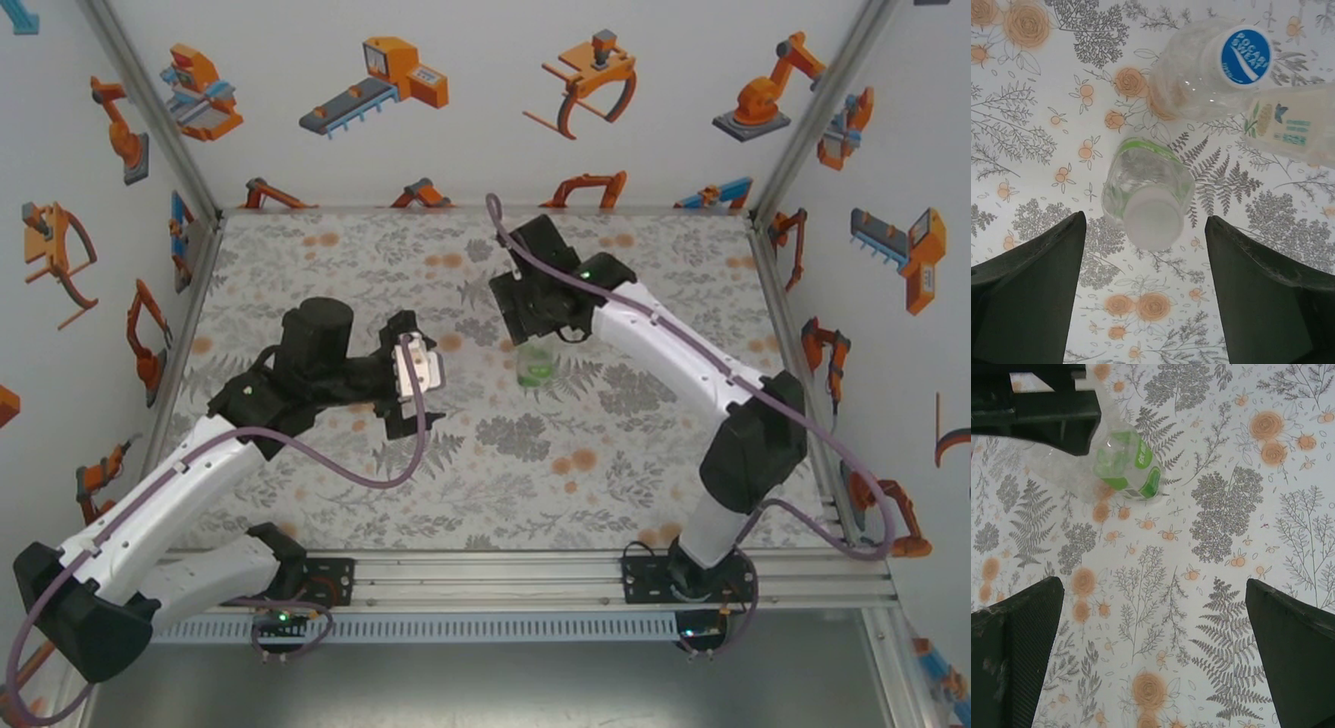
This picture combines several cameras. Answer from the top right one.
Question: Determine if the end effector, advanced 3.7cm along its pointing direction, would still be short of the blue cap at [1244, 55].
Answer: Yes.

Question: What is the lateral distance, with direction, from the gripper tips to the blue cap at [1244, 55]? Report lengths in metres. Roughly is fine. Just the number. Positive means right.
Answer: +0.05

